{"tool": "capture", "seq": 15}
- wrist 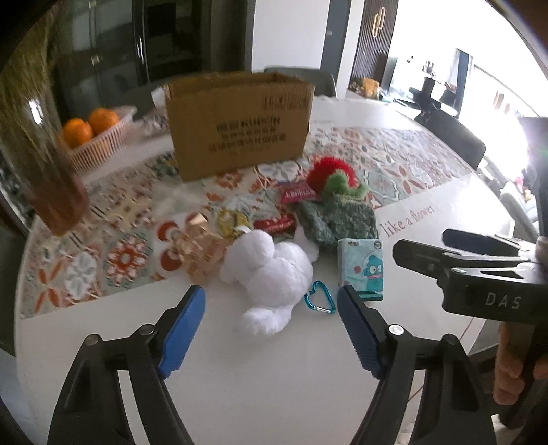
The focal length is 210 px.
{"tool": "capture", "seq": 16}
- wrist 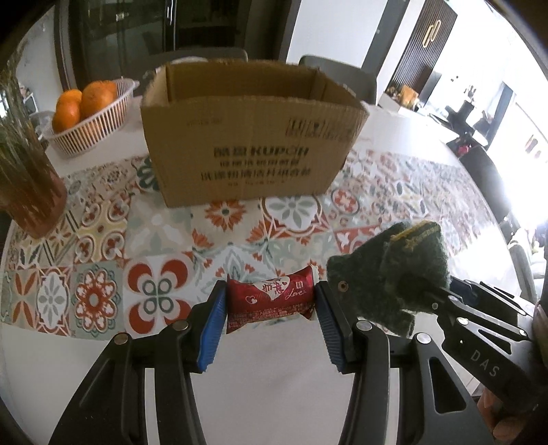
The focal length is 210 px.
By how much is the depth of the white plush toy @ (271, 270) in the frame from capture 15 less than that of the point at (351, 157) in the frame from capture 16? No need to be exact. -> 200 millimeters.
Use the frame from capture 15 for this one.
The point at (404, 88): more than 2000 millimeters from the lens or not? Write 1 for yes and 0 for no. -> 1
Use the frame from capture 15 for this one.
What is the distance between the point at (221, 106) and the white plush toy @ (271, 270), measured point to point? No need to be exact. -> 230 millimeters.
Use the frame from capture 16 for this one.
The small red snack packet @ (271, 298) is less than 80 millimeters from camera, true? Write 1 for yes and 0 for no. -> 0
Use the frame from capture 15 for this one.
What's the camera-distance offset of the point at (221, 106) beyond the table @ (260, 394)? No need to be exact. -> 88 millimeters.
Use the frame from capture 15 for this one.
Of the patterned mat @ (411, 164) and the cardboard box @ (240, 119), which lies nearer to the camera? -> The cardboard box.
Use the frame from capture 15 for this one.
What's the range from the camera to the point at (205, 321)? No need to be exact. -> 204 millimeters.
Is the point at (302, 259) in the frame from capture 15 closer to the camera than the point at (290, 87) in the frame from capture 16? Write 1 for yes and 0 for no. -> 1
